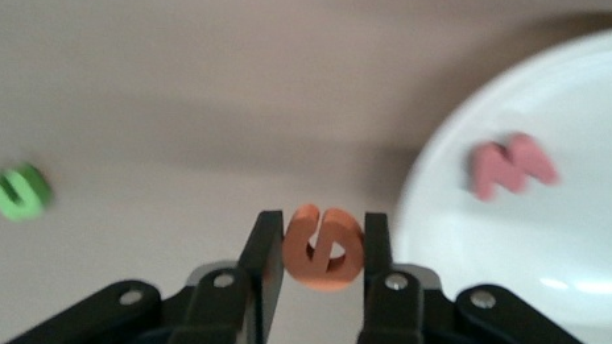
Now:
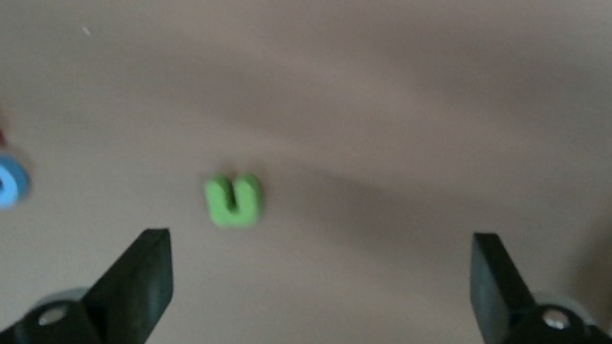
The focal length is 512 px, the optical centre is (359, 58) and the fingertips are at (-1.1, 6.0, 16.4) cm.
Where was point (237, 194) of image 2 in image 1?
[15, 187]
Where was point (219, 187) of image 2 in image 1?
out of view
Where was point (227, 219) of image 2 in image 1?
[15, 211]
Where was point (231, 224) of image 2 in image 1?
[20, 216]
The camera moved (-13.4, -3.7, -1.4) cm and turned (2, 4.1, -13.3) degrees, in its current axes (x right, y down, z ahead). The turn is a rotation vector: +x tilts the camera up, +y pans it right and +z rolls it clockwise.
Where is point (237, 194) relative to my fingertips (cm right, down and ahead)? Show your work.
In image 1: (15, 187)
Lens distortion: small
Corrected for the turn = (15, 187) rotated by (-2, -4.1, 13.3) degrees = (-68, 121)
Parallax in x = -68 - 237 = -305 px
Pixels from centre = -68 - 359 = -427 px
Depth = (focal length * move right - pixels from centre * move ahead) / parallax = (512 * (-13.4) - (-427) * (-1.4)) / (-305) = (-6860.8 - 597.8) / (-305) = -7458.6 / (-305) = 24.5 cm
Right of the camera = (x - centre x) * depth / focal length = (237 - 359) * 24.5 / 512 = -5.8 cm
Down from the camera = (y - centre y) * depth / focal length = (194 - 58) * 24.5 / 512 = 6.5 cm
From the fingertips = (right, down, depth) - fingertips = (-5.8, 6.5, 24.5) - (-1.1, 6.0, 16.4) = (-4.7, 0.5, 8.1) cm
Between the fingers? no
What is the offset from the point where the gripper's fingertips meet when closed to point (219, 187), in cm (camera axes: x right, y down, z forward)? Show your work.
In image 1: out of view, so can't triangulate
Estimated depth ~ 24.0 cm
Right of the camera = (x - centre x) * depth / focal length = (219 - 359) * 24.0 / 512 = -6.6 cm
Down from the camera = (y - centre y) * depth / focal length = (187 - 58) * 24.0 / 512 = 6.0 cm
From the fingertips = (right, down, depth) - fingertips = (-6.6, 6.0, 24.0) - (-1.1, 6.0, 16.4) = (-5.5, 0.0, 7.6) cm
Between the fingers? no
